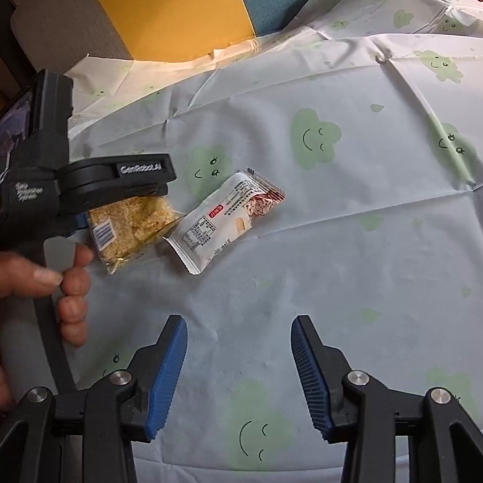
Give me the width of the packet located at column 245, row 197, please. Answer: Around 3.8 cm
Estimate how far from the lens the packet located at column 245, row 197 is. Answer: Around 21.5 cm
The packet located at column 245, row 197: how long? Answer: Around 9.1 cm
